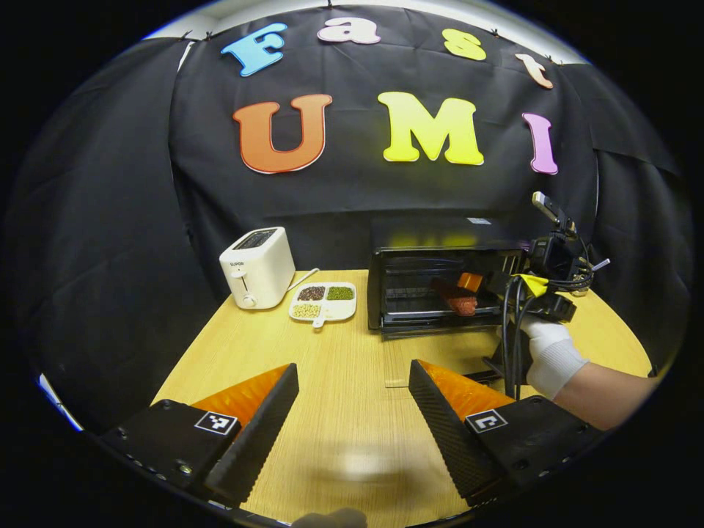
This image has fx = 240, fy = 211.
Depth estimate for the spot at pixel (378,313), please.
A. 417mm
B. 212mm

A

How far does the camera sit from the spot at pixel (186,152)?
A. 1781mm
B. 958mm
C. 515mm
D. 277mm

C

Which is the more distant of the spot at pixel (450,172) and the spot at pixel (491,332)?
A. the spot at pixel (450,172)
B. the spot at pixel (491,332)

A

